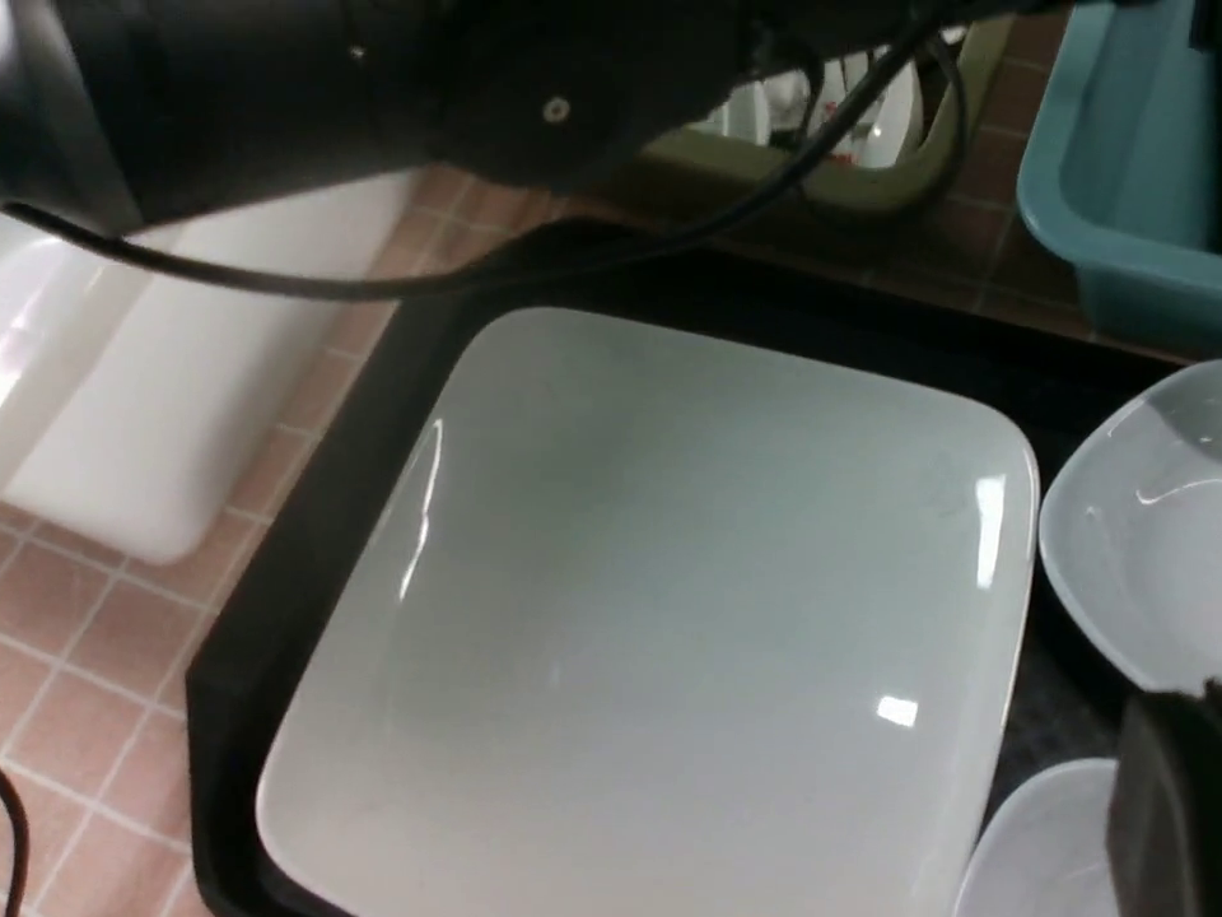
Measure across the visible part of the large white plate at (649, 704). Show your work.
Real size: about 24.4 cm
Edge pixels: (345, 587), (1001, 728)
Size in the image = sqrt((1001 - 345)^2 + (728 - 587)^2) = 671 px
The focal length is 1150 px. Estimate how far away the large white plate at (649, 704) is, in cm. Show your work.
Distance from the camera = focal length * real size / size in the image = 1150 * 24.4 / 671 = 41.8 cm
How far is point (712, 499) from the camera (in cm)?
44.1
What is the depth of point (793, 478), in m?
0.440
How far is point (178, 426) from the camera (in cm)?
41.9
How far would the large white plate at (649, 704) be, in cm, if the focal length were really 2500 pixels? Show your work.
Distance from the camera = focal length * real size / size in the image = 2500 * 24.4 / 671 = 90.9 cm
